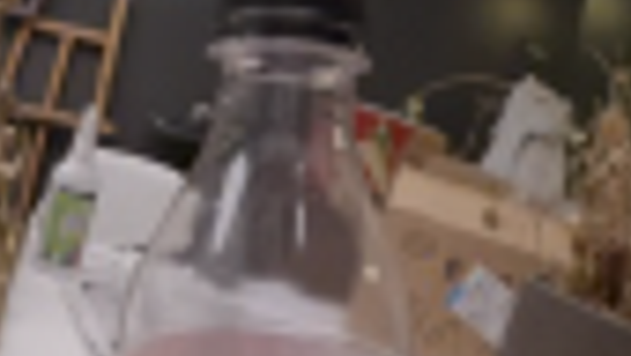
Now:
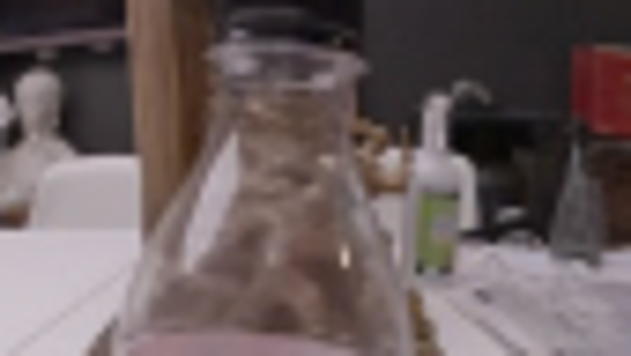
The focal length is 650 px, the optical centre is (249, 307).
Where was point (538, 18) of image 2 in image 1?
hidden
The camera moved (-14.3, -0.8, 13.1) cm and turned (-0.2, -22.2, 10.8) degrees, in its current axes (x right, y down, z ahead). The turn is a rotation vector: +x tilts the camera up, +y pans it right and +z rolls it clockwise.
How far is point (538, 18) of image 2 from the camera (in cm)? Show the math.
Match in image 1: hidden, so can't triangulate
Estimated depth ≈ 207.2 cm
